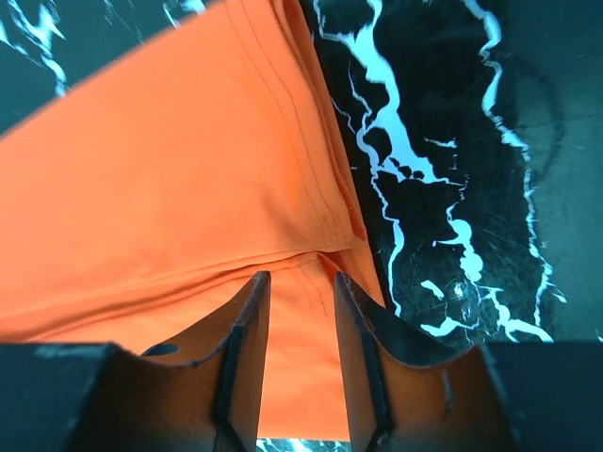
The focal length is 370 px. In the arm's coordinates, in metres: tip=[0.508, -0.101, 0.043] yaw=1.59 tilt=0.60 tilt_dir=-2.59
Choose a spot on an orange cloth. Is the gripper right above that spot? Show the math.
Orange cloth: pixel (189, 171)
Going straight down, the gripper lands at: (317, 256)
Gap right in the image: about -0.066 m
Gap up in the image: about 0.034 m
Image right, in the arm's axes = (cos(yaw), sin(yaw)) = (cos(1.59), sin(1.59)) = (-0.019, 1.000)
Image up, in the arm's axes = (-sin(yaw), cos(yaw)) = (-1.000, -0.019)
Move = gap right * image right + gap up * image up = -0.066 * (-0.019, 1.000) + 0.034 * (-1.000, -0.019) = (-0.033, -0.067) m
New position = tip + move = (0.508, -0.101) + (-0.033, -0.067) = (0.475, -0.168) m
Length of the move = sqrt((-0.033)^2 + (-0.067)^2) = 0.075 m
Lined up (within 0.02 m)? 0.075 >= 0.02, so no
